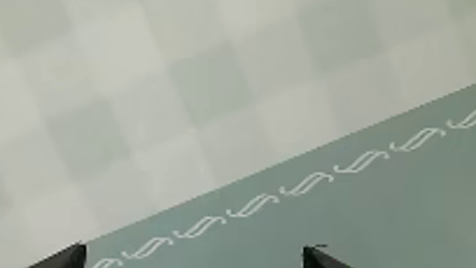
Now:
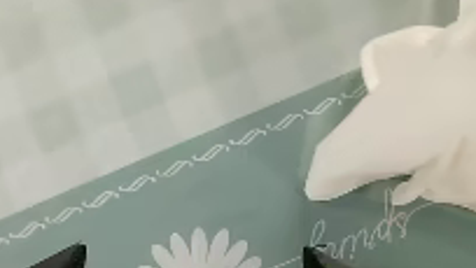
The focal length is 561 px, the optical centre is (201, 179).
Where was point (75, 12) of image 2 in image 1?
out of view
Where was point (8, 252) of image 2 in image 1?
out of view
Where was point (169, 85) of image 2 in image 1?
[137, 132]
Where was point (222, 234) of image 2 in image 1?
out of view
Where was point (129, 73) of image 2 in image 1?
[78, 114]
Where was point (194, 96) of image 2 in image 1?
[175, 149]
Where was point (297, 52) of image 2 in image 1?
[328, 84]
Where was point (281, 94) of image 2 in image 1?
[301, 146]
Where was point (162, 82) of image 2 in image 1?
[127, 128]
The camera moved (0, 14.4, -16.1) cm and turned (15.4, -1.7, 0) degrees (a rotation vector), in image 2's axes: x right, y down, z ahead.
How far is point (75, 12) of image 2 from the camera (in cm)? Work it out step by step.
Match in image 1: out of view, so can't triangulate
Estimated depth: about 49.4 cm
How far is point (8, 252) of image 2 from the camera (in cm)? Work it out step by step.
Match in image 1: out of view, so can't triangulate
Estimated depth: about 48.9 cm
